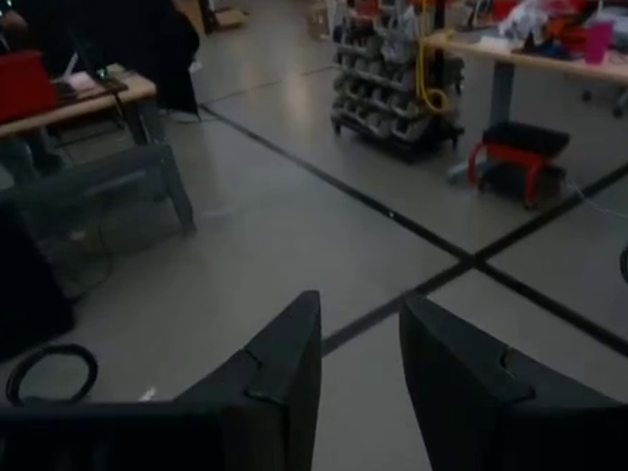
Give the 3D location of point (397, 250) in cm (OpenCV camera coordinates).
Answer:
(39.9, 7.0, 215.2)

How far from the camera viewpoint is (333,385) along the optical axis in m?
1.579

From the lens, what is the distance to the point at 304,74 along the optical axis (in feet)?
15.834

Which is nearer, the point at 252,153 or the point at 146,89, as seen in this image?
the point at 146,89

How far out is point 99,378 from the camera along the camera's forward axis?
5.682 ft

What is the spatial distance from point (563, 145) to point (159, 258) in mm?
2066

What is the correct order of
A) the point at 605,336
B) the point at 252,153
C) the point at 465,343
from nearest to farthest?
the point at 465,343 < the point at 605,336 < the point at 252,153

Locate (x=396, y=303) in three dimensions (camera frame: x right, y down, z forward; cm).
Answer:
(34.0, 27.9, 186.2)

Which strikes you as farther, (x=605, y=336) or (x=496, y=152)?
(x=496, y=152)

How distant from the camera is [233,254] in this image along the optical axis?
230.0 centimetres

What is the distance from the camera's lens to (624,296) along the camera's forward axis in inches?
68.28

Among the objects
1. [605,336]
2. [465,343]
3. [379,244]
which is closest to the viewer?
[465,343]

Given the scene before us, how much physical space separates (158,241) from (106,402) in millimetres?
1015

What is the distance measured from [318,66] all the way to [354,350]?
3.983 m

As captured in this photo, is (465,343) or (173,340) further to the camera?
(173,340)

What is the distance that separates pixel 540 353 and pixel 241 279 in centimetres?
128.4

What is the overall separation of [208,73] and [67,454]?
5472 millimetres

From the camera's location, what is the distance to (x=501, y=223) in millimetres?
2211

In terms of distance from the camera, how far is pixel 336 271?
208.3cm

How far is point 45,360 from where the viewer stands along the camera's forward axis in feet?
6.006

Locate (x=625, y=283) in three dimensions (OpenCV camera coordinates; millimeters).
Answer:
(1258, 194, 1786)

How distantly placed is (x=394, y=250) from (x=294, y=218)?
24.75 inches

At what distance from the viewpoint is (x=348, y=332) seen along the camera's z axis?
69.49 inches
